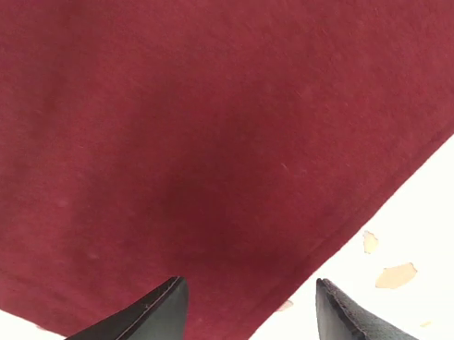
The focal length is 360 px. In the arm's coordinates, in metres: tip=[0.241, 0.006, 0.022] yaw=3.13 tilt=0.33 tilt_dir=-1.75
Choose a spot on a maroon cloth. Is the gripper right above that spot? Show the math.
Maroon cloth: pixel (212, 142)
Going straight down, the gripper lands at: (249, 263)
Error right in the picture ≈ -0.013 m
Error up in the picture ≈ 0.055 m
Picture right, in the arm's axes = (cos(yaw), sin(yaw)) = (cos(3.13), sin(3.13)) = (-1.000, 0.012)
Picture up, in the arm's axes = (-sin(yaw), cos(yaw)) = (-0.012, -1.000)
Move = error right × picture right + error up × picture up = -0.013 × (-1.000, 0.012) + 0.055 × (-0.012, -1.000) = (0.012, -0.055) m
New position = tip + move = (0.241, 0.006) + (0.012, -0.055) = (0.253, -0.049) m
Length of the move = √(0.012² + (-0.055)²) = 0.056 m
Lined up (within 0.02 m)? 0.056 ≥ 0.02, so no
